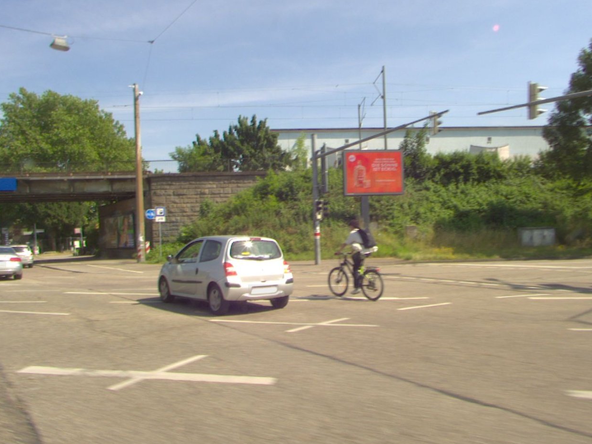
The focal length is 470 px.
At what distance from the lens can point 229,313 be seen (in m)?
8.40

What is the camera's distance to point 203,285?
9.11 meters

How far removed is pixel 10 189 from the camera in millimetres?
37310

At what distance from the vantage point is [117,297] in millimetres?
11314

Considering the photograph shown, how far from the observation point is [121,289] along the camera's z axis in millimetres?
13279

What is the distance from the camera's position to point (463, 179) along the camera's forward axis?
35.4m

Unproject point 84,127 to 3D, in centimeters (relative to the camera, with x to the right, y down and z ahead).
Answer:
(-2934, -1256, 6663)

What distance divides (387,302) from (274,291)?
2.91 m

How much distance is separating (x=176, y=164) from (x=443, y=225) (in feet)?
67.5

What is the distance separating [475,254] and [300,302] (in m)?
16.7

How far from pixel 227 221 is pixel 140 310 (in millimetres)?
23327

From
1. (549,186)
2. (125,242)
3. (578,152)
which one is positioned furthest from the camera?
(125,242)

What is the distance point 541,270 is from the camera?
16607 mm

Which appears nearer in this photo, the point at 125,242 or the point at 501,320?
the point at 501,320

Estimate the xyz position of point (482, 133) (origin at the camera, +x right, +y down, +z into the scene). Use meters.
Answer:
(26.15, -11.94, 64.59)

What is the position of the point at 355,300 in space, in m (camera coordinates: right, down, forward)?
(1.37, 1.72, 10.59)

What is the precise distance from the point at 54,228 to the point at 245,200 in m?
43.5

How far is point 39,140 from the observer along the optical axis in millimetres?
71693

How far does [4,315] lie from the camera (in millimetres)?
8642

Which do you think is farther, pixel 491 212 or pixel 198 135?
pixel 198 135

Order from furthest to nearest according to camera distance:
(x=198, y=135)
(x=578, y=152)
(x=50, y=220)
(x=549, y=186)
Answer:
(x=50, y=220) > (x=198, y=135) > (x=549, y=186) > (x=578, y=152)

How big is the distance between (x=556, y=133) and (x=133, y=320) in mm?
26972
